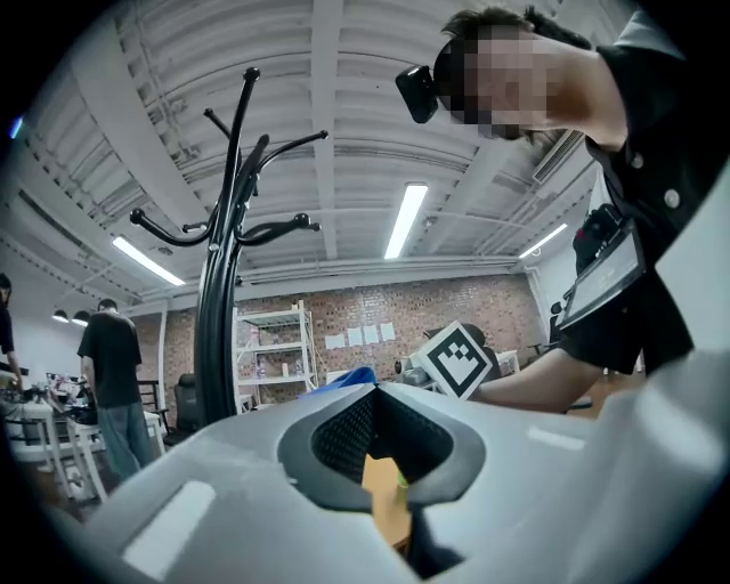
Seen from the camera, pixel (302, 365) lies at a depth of 7.2 feet.
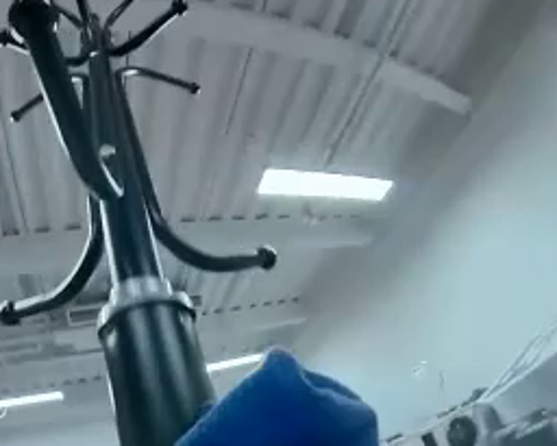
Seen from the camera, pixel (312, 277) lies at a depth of 15.7 feet.
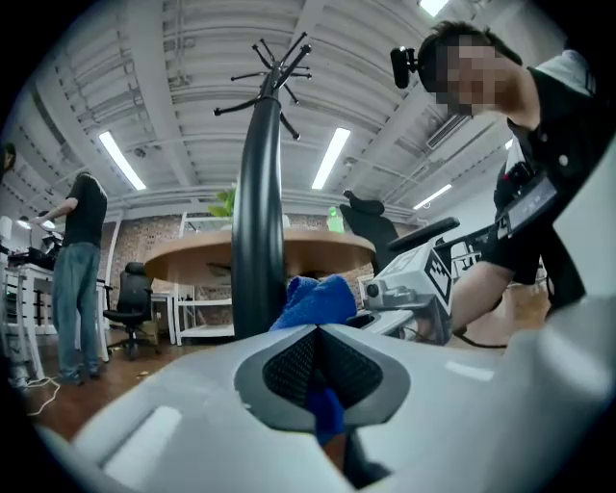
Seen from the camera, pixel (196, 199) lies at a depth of 7.9 feet.
